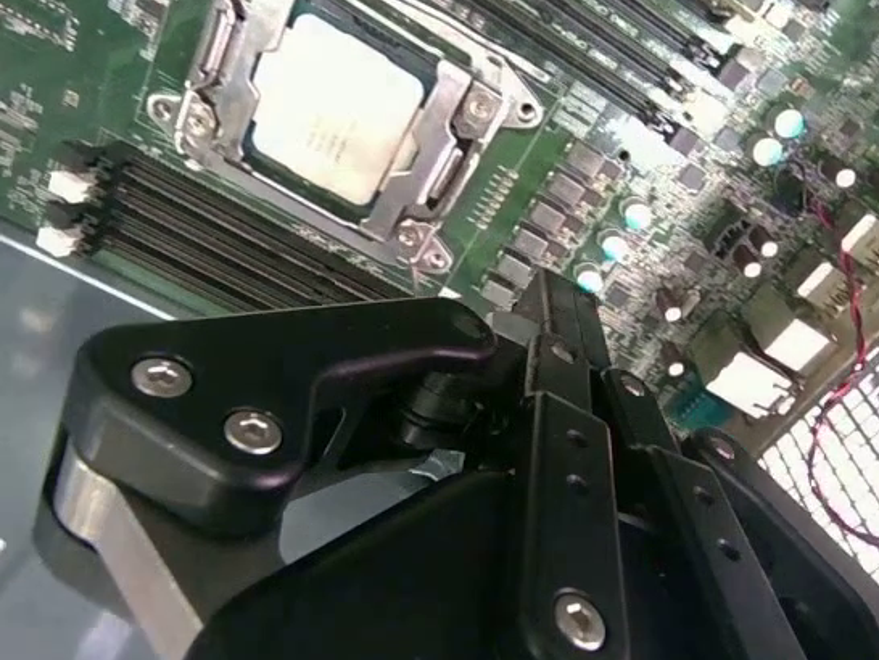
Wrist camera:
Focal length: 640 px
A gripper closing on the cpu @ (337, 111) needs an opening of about 4.4 centimeters.
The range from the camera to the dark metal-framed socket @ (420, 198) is 19.9 centimeters.
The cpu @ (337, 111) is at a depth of 18.5 centimeters.
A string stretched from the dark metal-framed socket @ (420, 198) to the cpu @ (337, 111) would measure 3.5 centimeters.
